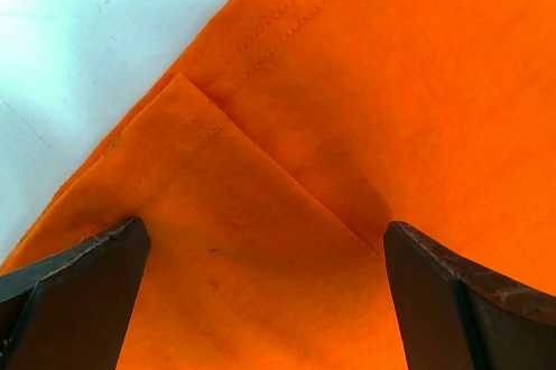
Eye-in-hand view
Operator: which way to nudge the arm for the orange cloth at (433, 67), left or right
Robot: Right!
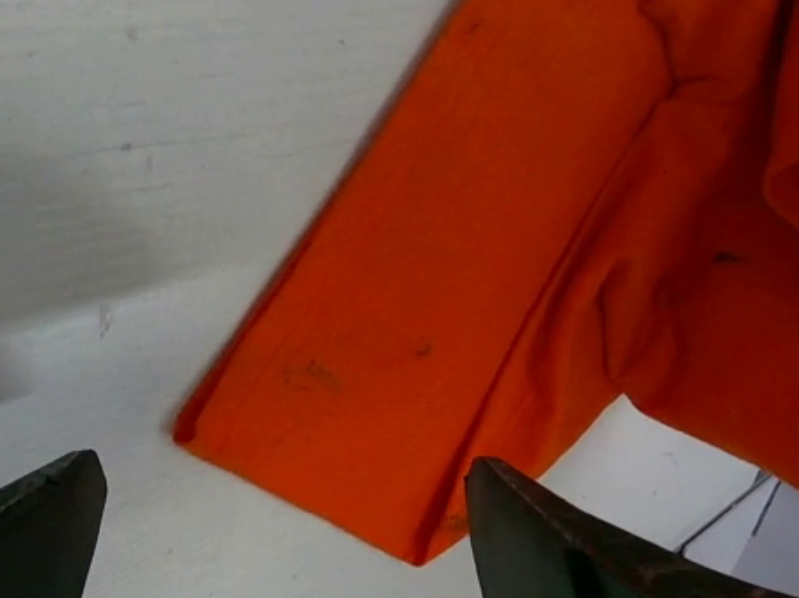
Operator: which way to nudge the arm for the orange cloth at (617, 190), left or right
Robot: Right!
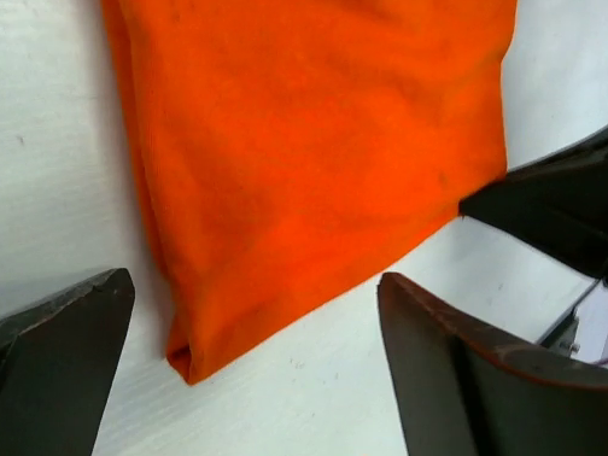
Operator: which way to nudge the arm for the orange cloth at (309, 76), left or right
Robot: Right!
